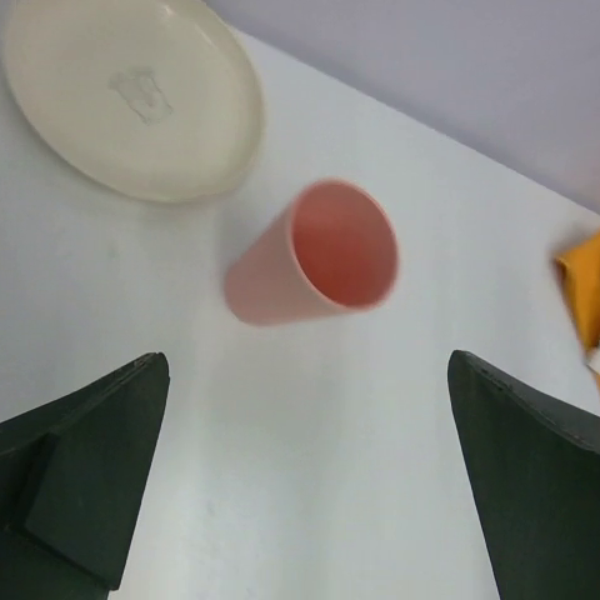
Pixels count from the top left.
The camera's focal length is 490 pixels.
[request] Still short of the cup @ 325,261 after the jaws advance 80 millimeters straight ahead?
[reply] yes
[request] Give the straight-line distance between the plate @ 139,90 and the tool tip. Roughly is fine.
[reply] 342 millimeters
[request] Work out how far left or right the cup @ 325,261 is from the claw. Roughly is fine.
[reply] right: 15 millimeters
